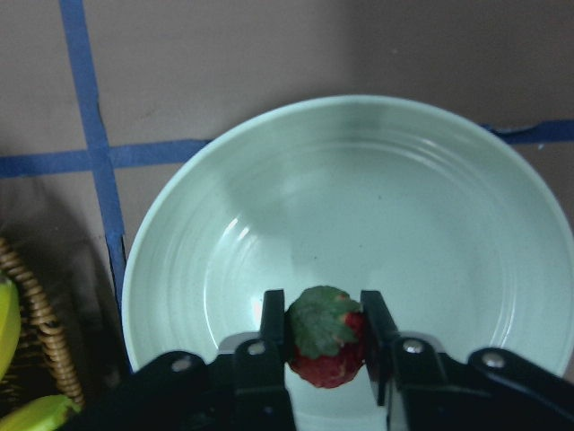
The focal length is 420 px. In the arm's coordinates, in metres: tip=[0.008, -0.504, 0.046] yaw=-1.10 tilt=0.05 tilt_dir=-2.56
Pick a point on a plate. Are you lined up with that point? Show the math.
Plate: pixel (353, 193)
Going straight down, the gripper lands at: (324, 315)
Error right in the image ≈ 0.015 m
Error up in the image ≈ 0.038 m
Image right, in the arm's axes = (cos(yaw), sin(yaw)) = (cos(-1.10), sin(-1.10)) = (0.454, -0.891)
Image up, in the arm's axes = (-sin(yaw), cos(yaw)) = (0.891, 0.454)
Move = error right × image right + error up × image up = 0.015 × (0.454, -0.891) + 0.038 × (0.891, 0.454) = (0.041, 0.004) m
Goal = tip + move = (0.008, -0.504) + (0.041, 0.004) = (0.049, -0.500) m
Length of the move = √(0.041² + 0.004²) = 0.041 m
Lined up (within 0.02 m)? 0.041 ≥ 0.02, so no
